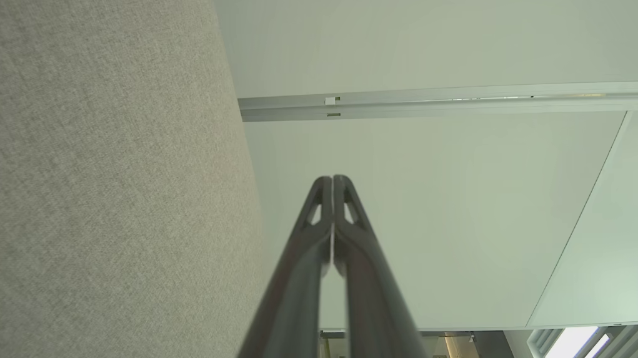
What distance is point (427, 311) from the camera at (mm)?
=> 1128
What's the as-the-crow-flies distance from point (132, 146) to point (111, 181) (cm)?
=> 2.9
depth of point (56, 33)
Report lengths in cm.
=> 14.6
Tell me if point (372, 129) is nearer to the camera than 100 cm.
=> Yes
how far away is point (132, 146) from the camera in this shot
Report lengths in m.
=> 0.201
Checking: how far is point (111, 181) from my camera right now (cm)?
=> 18.4
